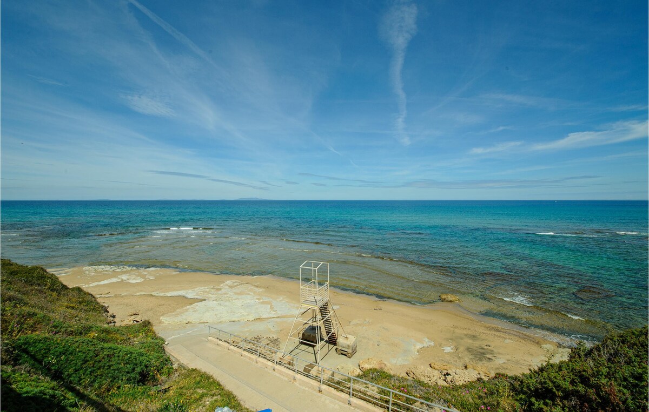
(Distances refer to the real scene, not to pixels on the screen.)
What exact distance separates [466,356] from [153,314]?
23629mm

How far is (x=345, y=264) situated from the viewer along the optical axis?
121 feet

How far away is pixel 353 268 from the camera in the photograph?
117 feet

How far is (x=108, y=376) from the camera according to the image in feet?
31.9

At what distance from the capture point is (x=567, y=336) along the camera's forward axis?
18766 mm

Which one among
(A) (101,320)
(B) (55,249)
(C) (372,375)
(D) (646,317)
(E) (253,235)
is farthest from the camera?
(E) (253,235)

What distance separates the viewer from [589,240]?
172 ft

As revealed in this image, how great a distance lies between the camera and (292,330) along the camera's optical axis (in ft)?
61.3

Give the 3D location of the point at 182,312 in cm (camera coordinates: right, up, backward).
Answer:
(-1205, -904, -2166)

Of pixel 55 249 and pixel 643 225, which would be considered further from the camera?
pixel 643 225

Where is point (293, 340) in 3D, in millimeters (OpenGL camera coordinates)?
(-2078, -9035, -17047)

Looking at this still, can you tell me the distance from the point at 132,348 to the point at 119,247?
45532 millimetres

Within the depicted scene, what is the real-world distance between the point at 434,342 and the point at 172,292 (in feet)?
81.3

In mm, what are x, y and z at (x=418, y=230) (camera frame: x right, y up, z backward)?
(25450, -6601, -69188)

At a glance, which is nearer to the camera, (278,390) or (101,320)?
(278,390)

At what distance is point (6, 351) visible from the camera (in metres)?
8.45

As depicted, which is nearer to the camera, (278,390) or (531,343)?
(278,390)

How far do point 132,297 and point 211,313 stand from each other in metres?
9.46

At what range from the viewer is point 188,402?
917cm

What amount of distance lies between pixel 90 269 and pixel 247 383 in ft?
117

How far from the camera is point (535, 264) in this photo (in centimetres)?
3556

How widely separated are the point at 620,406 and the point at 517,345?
1240cm

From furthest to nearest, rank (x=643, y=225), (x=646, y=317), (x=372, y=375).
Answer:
1. (x=643, y=225)
2. (x=646, y=317)
3. (x=372, y=375)
